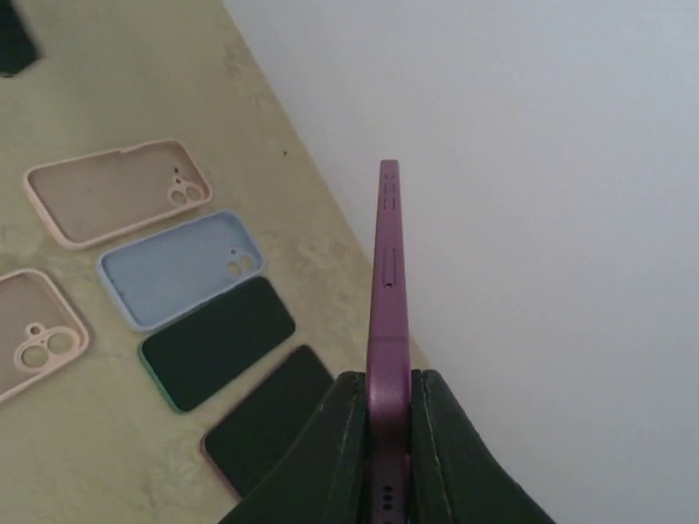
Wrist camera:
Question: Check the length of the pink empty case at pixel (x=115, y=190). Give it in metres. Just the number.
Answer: 0.154

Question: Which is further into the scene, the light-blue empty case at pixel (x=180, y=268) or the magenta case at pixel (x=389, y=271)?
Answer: light-blue empty case

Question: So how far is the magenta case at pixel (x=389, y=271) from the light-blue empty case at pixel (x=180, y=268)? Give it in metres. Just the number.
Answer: 0.375

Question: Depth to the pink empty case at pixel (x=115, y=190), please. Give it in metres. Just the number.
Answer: 0.421

